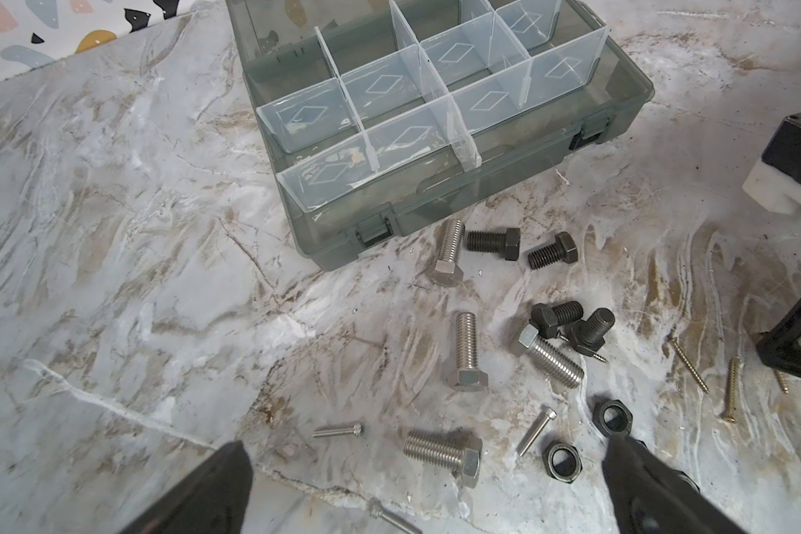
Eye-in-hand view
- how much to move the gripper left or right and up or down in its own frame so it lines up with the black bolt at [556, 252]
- right 9.9 centimeters; down 3.3 centimeters
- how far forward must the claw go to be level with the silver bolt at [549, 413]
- 11.1 centimeters
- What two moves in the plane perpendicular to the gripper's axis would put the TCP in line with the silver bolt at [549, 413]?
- right 8.2 centimeters; down 10.8 centimeters
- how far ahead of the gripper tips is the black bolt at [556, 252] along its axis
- 18.6 centimeters
